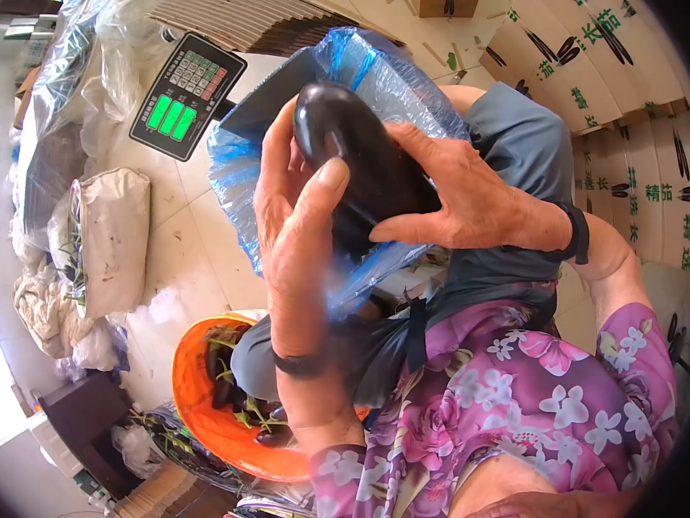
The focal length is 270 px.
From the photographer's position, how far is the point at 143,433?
3.759ft

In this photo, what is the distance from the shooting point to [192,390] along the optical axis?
2.363 ft

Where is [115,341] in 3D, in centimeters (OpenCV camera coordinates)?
(-137.5, 53.7, 109.7)

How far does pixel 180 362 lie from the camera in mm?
666

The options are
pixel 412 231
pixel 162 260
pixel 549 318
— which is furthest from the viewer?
pixel 162 260

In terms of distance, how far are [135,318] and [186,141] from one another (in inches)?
43.79

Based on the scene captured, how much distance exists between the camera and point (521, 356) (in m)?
0.223

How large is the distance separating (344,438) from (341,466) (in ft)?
0.166

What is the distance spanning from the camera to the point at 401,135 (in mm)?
174

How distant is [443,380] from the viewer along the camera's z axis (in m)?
0.290

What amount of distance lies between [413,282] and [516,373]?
0.488 metres

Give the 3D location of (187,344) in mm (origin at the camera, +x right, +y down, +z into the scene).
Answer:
(-462, 264, 658)

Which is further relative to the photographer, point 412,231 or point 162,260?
point 162,260

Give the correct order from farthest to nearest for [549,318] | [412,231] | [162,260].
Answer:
1. [162,260]
2. [549,318]
3. [412,231]

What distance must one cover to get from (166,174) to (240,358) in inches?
33.13

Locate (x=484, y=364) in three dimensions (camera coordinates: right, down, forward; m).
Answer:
(0.158, 0.120, 0.252)

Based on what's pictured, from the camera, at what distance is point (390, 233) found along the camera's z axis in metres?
0.189

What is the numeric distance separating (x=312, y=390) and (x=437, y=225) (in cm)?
21.2

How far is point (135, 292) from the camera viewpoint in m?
0.851

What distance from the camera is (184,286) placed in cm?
88.5

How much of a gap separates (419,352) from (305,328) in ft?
0.723
